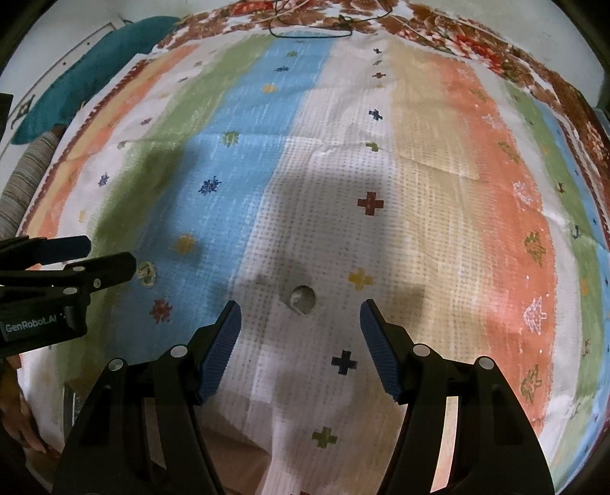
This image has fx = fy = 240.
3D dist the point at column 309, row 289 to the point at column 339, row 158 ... 114 mm.
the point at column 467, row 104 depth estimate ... 234 mm.
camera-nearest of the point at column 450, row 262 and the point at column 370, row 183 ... The point at column 450, row 262.
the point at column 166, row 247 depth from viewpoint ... 177 mm.
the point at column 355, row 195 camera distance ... 176 mm.
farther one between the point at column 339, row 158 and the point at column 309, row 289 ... The point at column 339, row 158.
